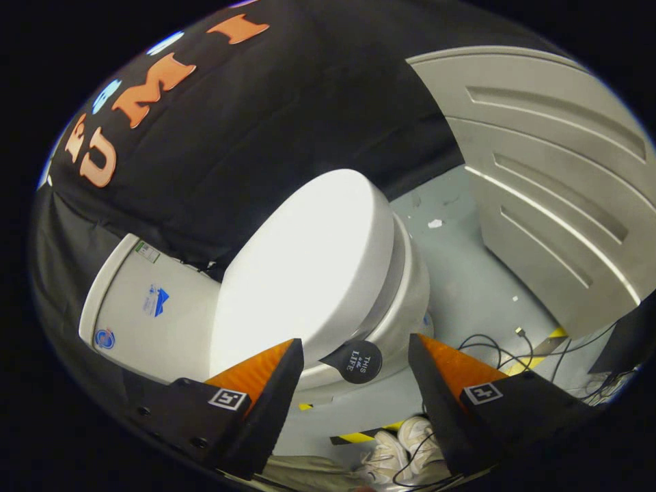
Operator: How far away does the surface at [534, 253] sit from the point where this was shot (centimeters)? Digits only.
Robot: 28.6
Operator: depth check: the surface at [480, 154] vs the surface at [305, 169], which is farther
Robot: surface at [305, 169]
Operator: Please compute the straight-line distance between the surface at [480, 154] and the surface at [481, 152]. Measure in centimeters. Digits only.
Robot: 1.1
